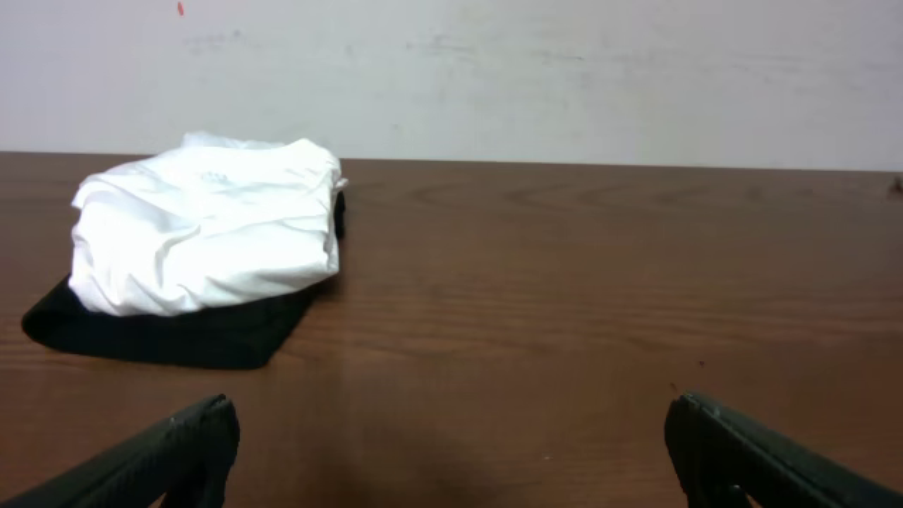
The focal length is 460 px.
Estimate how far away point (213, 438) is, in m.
0.086
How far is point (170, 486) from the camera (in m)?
0.073
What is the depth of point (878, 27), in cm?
58.1
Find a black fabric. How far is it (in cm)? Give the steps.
Pixel: (223, 337)
Edges: (23, 319), (294, 328)
Size in the image = √((294 − 23)² + (328 − 319)²) = 271 px
Real size ≈ 17.6 cm
Depth = focal length × real size ÷ size in the image = 460 × 17.6 ÷ 271 = 29.9 cm
